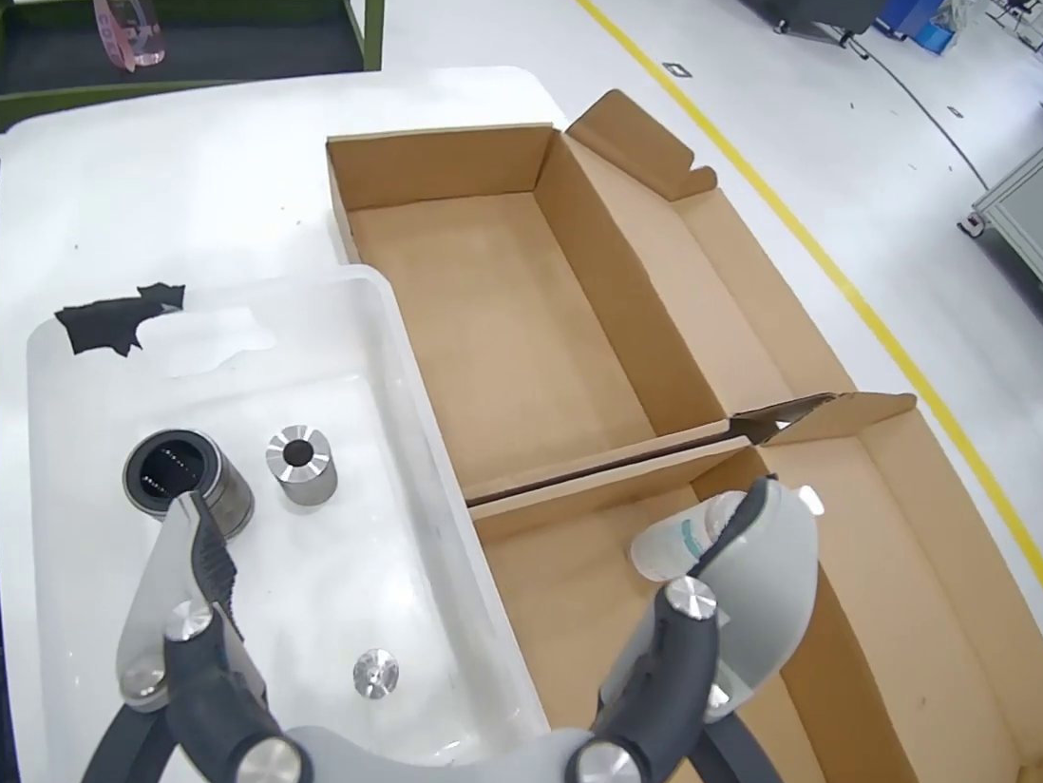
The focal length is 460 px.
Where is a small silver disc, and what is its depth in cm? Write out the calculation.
Pixel: (376, 670)
Endpoints: (375, 649), (375, 699)
Apparent size = 699 - 649 = 50 px
True size ≈ 2.9 cm
Distance = focal length * true size / apparent size = 460 * 2.9 / 50 = 26.7 cm
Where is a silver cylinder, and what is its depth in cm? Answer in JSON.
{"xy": [301, 464], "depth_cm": 28.7}
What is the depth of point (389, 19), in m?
1.683
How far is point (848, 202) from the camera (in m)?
1.667
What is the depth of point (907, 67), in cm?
239.6
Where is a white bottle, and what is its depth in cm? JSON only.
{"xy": [673, 544], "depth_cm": 27.5}
